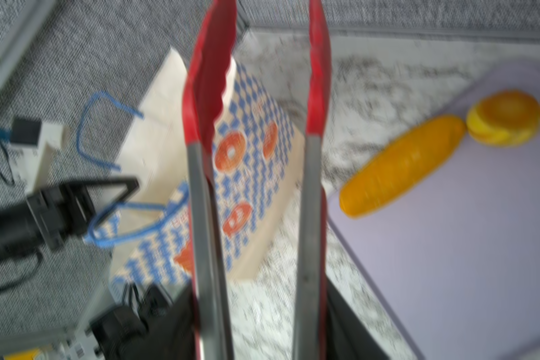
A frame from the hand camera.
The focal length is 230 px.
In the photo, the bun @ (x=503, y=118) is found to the right of the gripper.
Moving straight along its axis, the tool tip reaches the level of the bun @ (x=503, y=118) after 8.6 in.
